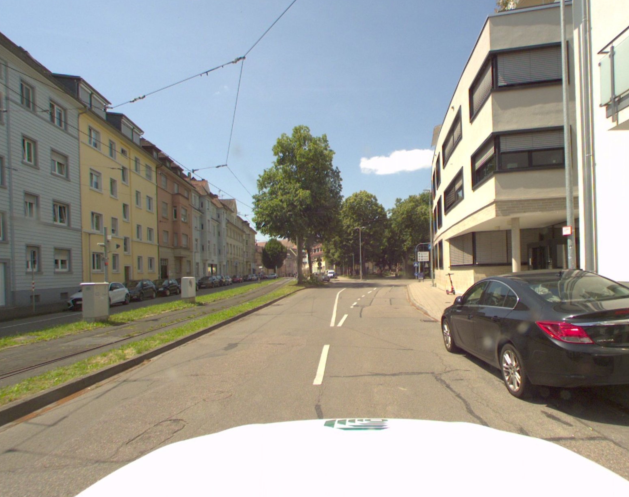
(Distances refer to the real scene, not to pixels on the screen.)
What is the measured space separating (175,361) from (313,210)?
3458 centimetres

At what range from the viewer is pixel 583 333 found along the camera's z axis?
368 cm

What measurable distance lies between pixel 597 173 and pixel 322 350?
703 cm

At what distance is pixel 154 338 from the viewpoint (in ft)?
32.4

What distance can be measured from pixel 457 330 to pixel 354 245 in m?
66.0

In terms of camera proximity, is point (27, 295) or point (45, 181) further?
point (45, 181)

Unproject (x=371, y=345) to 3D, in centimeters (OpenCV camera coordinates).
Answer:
(121, 201, 803)

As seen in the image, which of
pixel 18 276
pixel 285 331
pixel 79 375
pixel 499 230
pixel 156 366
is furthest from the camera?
pixel 18 276

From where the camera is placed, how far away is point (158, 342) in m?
9.19

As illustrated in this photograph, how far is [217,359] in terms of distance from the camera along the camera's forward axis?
7.45m

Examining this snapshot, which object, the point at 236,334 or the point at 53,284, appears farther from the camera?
the point at 53,284

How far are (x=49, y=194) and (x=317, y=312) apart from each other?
19990 mm

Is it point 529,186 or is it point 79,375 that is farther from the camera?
point 529,186

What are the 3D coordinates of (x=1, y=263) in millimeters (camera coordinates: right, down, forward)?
(-15928, 820, 21758)

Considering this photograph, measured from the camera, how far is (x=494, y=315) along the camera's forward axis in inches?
200

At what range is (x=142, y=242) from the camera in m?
39.2

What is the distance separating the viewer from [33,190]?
79.8ft

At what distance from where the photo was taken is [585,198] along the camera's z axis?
849 cm

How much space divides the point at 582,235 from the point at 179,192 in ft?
161

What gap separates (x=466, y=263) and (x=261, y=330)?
14235 mm

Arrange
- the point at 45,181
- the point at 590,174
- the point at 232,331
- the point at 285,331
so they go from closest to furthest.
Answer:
the point at 590,174 < the point at 285,331 < the point at 232,331 < the point at 45,181

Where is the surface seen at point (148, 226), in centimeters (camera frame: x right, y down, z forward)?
(-1632, -212, 4126)

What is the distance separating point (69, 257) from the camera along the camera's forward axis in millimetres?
27413
